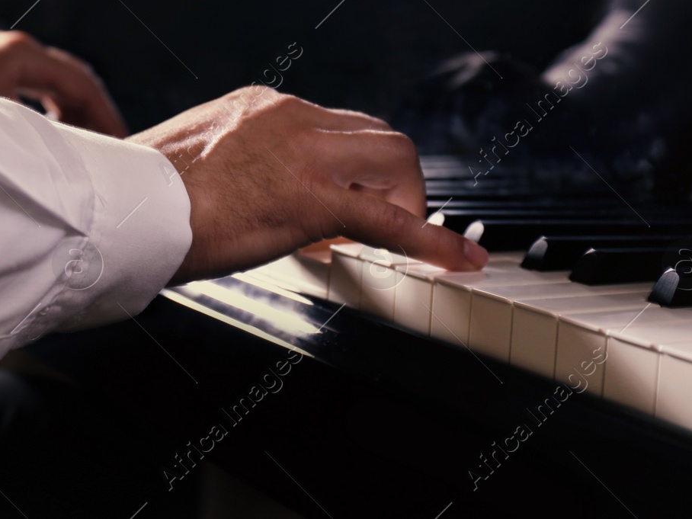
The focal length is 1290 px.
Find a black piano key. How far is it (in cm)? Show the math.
Pixel: (540, 228)
Opposite edges: (462, 232), (664, 228)
Apparent span = √((664 − 462)² + (232 − 228)²) = 202 px
Actual span ≈ 8.2 cm
Depth = focal length × actual span / apparent span = 1290 × 8.2 / 202 = 52.4 cm
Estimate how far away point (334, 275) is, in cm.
51.4
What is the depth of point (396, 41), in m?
0.68
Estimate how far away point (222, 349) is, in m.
0.54
